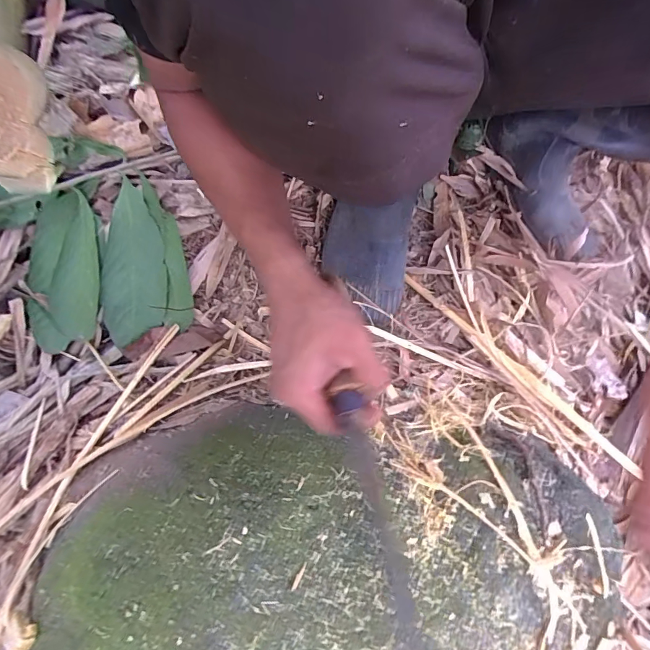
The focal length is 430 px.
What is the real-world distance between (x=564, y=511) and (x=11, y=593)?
51.5cm

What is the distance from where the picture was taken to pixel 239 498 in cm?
35.8

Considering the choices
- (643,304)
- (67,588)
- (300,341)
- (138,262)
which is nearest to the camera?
(300,341)

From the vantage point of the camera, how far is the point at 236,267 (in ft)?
1.76

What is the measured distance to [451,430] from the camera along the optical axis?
429 millimetres

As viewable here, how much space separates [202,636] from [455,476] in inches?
9.47

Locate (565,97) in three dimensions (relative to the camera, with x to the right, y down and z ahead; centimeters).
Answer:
(24.1, -22.8, 42.7)

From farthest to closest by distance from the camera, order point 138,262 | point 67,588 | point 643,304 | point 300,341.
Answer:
1. point 643,304
2. point 138,262
3. point 67,588
4. point 300,341

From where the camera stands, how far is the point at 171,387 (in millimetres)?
488

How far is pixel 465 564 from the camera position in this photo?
0.34 meters

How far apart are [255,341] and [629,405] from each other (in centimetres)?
52.6

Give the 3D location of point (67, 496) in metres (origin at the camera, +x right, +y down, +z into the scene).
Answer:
(-0.260, 0.173, 0.430)

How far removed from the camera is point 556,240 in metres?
0.56

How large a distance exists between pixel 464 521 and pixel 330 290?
0.23m

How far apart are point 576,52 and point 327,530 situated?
49.3cm

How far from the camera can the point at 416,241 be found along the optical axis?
1.895 feet

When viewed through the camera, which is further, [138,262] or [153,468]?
[138,262]

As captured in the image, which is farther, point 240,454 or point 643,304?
point 643,304

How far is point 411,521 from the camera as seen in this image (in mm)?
368

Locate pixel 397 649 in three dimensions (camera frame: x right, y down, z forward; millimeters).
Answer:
(53, 239, 314)

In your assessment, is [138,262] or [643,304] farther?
[643,304]

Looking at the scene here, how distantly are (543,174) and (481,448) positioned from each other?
1.224ft

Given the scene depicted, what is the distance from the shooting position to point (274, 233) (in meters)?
0.33
